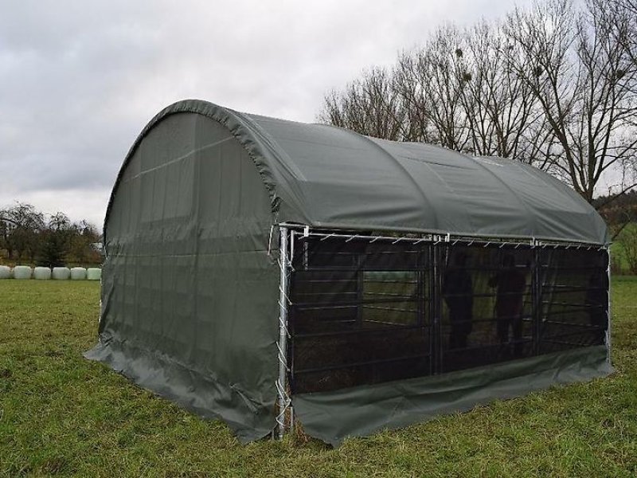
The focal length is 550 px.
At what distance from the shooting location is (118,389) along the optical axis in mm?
6066

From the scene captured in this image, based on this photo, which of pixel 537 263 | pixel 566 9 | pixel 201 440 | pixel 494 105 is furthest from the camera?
pixel 494 105

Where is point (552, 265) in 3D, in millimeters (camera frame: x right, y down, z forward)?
(2910, 331, 6789)

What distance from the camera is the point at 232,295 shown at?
16.7 feet

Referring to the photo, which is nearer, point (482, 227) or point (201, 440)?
point (201, 440)

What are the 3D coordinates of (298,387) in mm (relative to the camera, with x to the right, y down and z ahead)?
(-165, 1209, 4453)

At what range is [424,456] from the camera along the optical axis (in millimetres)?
4004

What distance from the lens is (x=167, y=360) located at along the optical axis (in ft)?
20.5

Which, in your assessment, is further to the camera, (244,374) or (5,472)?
(244,374)

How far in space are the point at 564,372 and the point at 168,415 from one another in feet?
15.3

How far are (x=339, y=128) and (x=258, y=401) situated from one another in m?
3.64

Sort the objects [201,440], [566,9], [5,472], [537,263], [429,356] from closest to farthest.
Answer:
[5,472]
[201,440]
[429,356]
[537,263]
[566,9]

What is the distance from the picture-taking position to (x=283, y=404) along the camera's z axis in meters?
4.34

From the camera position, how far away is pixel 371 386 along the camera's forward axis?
15.9 feet

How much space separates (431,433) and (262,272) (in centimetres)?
197

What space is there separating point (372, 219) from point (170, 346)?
114 inches

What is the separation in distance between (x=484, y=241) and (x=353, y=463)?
117 inches

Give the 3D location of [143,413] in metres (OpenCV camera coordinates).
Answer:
(-1.65, 1.65, 5.15)

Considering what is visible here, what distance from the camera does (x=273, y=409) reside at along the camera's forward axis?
4.42 metres

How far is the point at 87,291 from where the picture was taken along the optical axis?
1923 cm

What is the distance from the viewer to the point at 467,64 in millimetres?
20828

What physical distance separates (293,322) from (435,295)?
1.70 metres

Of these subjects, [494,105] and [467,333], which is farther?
[494,105]
